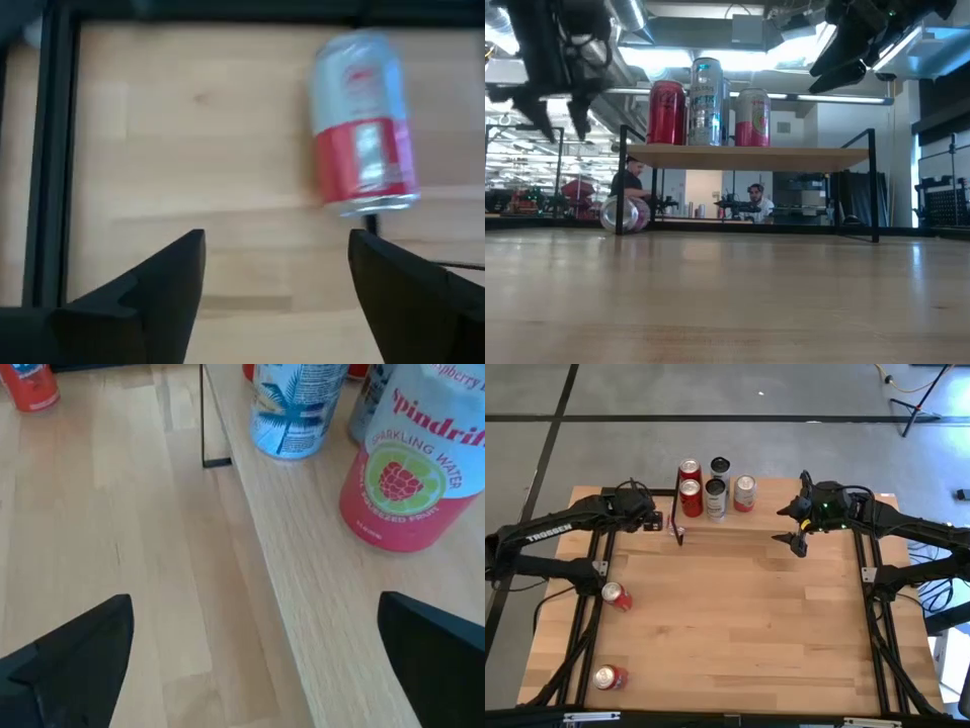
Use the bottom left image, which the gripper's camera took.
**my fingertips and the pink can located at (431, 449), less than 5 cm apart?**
No

